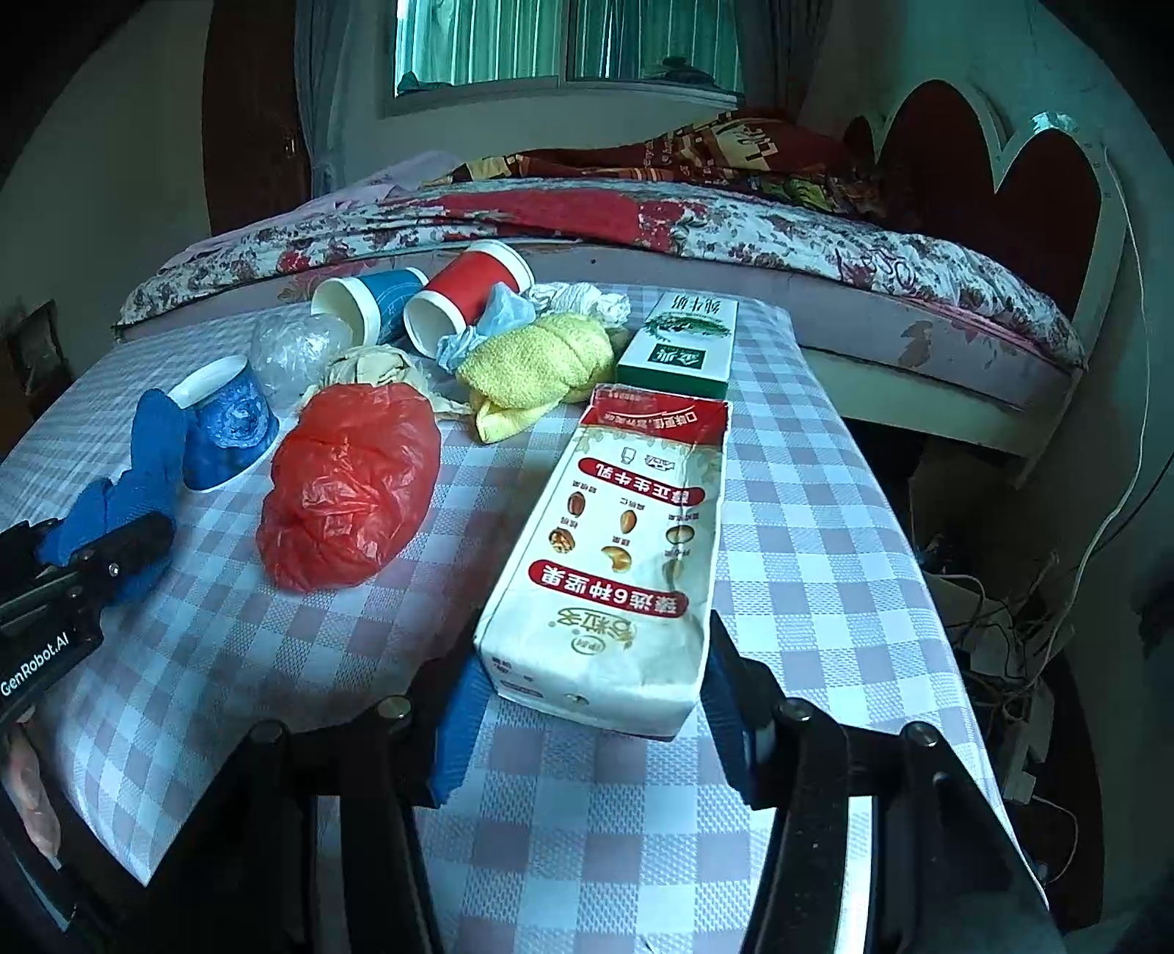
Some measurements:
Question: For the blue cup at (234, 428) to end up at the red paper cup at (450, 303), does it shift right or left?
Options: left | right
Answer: right

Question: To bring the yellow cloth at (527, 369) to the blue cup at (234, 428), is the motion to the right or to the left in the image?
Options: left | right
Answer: left

